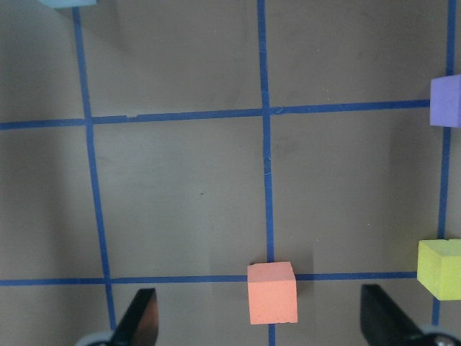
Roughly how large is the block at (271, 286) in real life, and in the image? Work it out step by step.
True size ≈ 7.8 cm
Edges: (270, 263), (273, 323)
Apparent size = √((273 − 270)² + (323 − 263)²) = 60 px
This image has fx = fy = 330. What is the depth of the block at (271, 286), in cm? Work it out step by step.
Depth = focal length × true size ÷ apparent size = 330 × 7.8 ÷ 60 = 42.9 cm
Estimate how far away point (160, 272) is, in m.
0.498
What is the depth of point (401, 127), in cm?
44.5
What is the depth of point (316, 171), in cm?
46.1
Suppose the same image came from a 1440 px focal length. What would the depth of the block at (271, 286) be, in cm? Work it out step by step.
Depth = focal length × true size ÷ apparent size = 1440 × 7.8 ÷ 60 = 187.2 cm
